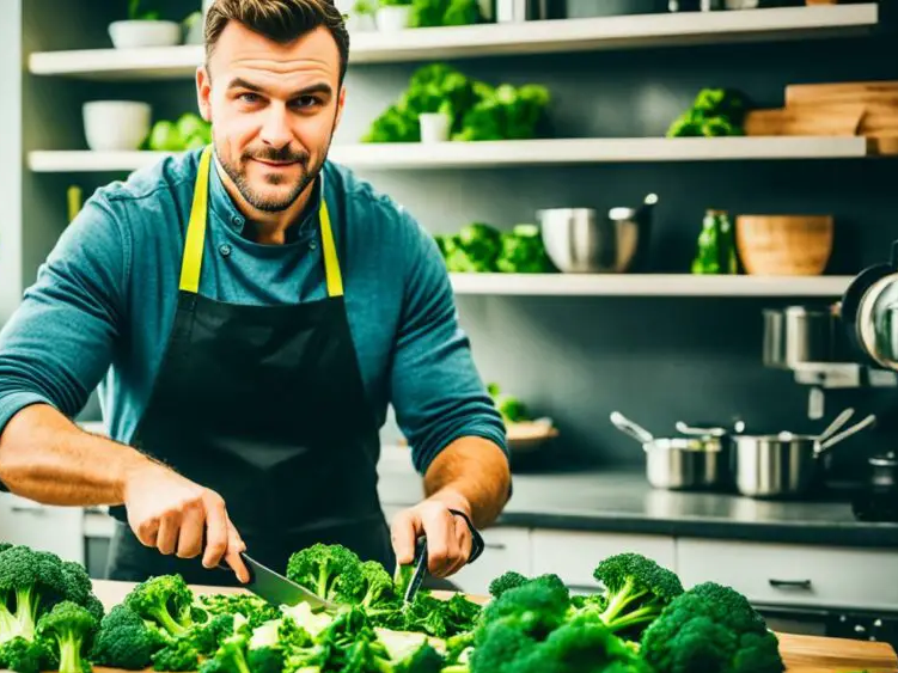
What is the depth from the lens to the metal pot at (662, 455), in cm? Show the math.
Edges: (609, 420), (727, 440)
True span across the view: about 31.1 cm
Apparent span = sqrt((727 - 609)^2 + (440 - 420)^2) = 120 px
Focal length: about 1370 px
Depth = focal length * true span / apparent span = 1370 * 31.1 / 120 = 355.1 cm
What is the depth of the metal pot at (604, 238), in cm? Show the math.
Edges: (536, 218), (659, 200)
True span across the view: about 33.3 cm
Apparent span = sqrt((659 - 536)^2 + (218 - 200)^2) = 124 px
Depth = focal length * true span / apparent span = 1370 * 33.3 / 124 = 367.9 cm
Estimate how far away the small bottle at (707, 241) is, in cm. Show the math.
Edges: (706, 210), (705, 274)
True span across the view: about 17.0 cm
Apparent span = sqrt((706 - 705)^2 + (274 - 210)^2) = 64 px
Depth = focal length * true span / apparent span = 1370 * 17.0 / 64 = 363.9 cm
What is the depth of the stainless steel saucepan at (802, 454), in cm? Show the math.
Edges: (733, 455), (876, 421)
True span across the view: about 36.8 cm
Apparent span = sqrt((876 - 733)^2 + (455 - 421)^2) = 147 px
Depth = focal length * true span / apparent span = 1370 * 36.8 / 147 = 343.0 cm
